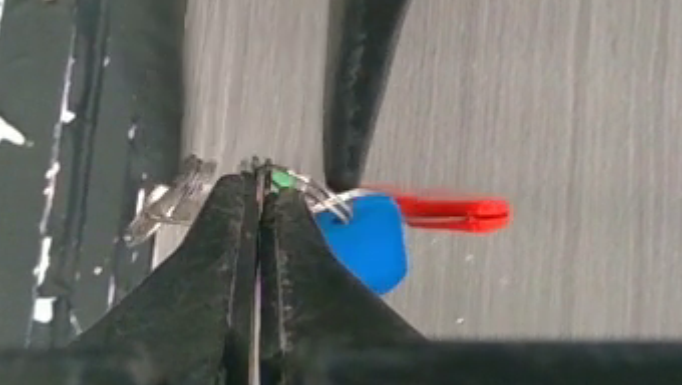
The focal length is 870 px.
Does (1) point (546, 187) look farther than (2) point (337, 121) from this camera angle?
Yes

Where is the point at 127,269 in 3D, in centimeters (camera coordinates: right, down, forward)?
(-11.8, 4.2, 47.7)

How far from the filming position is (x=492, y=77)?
497 mm

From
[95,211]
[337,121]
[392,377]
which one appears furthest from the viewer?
[95,211]

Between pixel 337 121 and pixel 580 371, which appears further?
pixel 337 121

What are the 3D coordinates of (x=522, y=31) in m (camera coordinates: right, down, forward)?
(0.103, -0.093, 0.498)

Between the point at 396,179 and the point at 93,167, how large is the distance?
0.17 meters

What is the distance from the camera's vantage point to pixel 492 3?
496 millimetres

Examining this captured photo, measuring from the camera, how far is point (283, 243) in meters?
0.11

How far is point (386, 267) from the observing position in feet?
0.53

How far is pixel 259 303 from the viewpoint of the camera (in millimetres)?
95

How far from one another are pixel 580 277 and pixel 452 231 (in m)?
0.08

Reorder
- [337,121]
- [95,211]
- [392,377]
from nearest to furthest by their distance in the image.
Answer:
[392,377], [337,121], [95,211]

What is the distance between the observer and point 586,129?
503 millimetres

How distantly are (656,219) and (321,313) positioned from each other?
455 millimetres

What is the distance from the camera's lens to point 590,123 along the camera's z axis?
50.3 centimetres

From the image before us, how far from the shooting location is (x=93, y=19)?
1.548 feet

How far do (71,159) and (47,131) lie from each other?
2.1 cm

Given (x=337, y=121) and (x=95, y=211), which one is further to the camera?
(x=95, y=211)

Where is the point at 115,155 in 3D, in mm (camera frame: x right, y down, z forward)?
(-126, -21, 475)

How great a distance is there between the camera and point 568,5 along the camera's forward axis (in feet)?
1.64

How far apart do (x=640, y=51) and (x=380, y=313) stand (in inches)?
18.09

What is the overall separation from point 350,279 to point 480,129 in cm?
40.6
